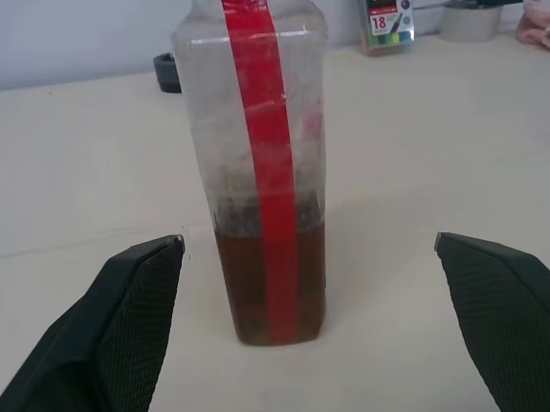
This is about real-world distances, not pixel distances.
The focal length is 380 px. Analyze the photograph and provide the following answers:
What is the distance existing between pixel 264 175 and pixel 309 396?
0.091 meters

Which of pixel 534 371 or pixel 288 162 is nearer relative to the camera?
pixel 534 371

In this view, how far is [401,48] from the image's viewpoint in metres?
0.590

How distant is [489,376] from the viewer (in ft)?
0.255

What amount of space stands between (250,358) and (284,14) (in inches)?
5.36

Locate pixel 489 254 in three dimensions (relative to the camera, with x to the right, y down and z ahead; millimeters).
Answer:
(45, 10, 78)

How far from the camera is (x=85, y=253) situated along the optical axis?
0.236 meters

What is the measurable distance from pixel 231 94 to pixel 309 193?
0.043 metres

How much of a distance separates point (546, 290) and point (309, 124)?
0.080 meters

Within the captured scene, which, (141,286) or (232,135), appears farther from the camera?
(232,135)

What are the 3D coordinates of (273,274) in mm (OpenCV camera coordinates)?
(-1, 27, 149)

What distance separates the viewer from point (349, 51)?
0.597m

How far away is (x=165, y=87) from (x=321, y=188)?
15.69 inches

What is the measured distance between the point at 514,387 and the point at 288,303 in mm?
96

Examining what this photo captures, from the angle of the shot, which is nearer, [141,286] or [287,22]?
[141,286]

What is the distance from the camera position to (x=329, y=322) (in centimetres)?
17.9

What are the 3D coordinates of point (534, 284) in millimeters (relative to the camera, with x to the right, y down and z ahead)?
(47, 14, 67)

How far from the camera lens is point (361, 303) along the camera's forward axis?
18.5cm

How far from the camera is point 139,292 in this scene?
73 millimetres

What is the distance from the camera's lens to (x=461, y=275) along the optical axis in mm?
90

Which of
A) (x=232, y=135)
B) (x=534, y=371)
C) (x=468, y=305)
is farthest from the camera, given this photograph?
(x=232, y=135)

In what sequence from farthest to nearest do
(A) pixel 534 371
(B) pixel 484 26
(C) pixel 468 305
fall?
1. (B) pixel 484 26
2. (C) pixel 468 305
3. (A) pixel 534 371

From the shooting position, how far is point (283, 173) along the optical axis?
0.423ft
